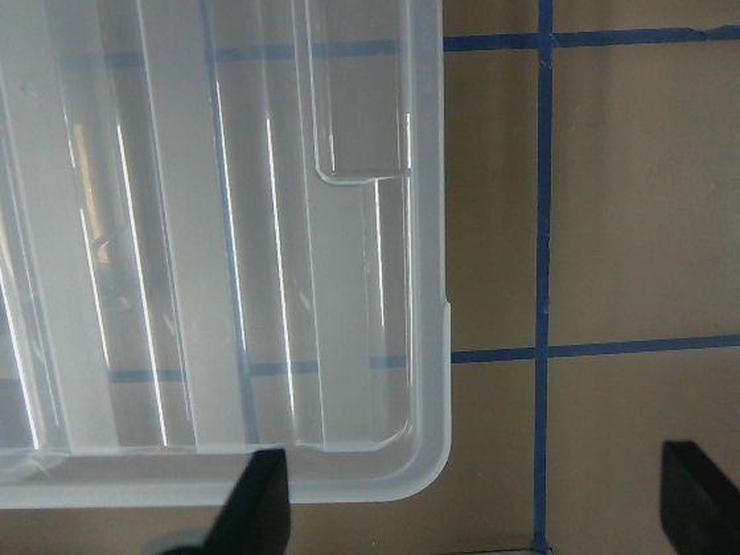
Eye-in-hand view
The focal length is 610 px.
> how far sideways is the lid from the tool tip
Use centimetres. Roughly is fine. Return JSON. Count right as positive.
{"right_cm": -16}
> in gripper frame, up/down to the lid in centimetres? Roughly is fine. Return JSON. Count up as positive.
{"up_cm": 12}
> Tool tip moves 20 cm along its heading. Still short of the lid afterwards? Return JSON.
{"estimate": true}
